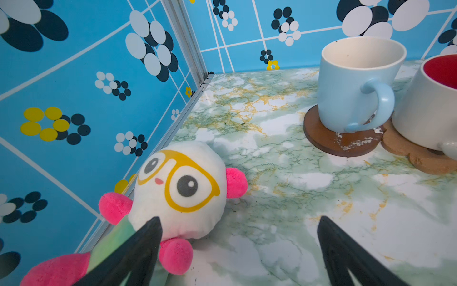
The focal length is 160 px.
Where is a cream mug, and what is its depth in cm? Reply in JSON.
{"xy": [424, 117], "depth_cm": 19.0}
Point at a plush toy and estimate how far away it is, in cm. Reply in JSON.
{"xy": [184, 186], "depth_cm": 17.0}
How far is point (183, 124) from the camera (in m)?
0.369
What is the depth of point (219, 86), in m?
0.449
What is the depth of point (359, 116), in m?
0.214
